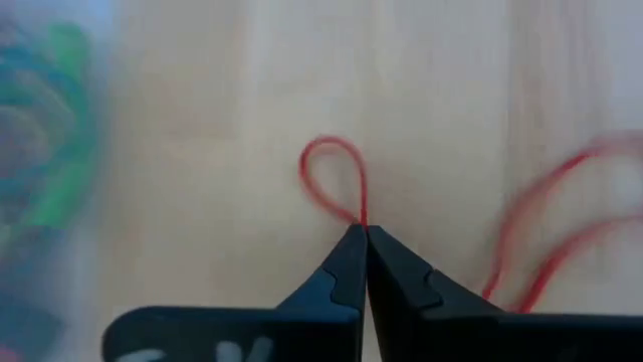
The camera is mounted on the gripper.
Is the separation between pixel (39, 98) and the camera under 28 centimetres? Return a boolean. True
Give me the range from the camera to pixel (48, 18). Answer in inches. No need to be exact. Pixel (48, 18) is at a depth of 5 inches.
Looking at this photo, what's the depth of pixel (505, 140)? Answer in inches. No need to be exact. From where the picture was taken, pixel (505, 140) is about 4 inches away.
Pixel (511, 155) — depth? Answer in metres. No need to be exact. Pixel (511, 155) has a depth from the camera of 0.11 metres.
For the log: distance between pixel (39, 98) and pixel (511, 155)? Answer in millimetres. The distance separating pixel (39, 98) and pixel (511, 155) is roughly 181 millimetres.
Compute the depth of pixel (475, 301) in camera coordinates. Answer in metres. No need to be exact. Seen from the camera, pixel (475, 301) lies at a depth of 0.06 metres.
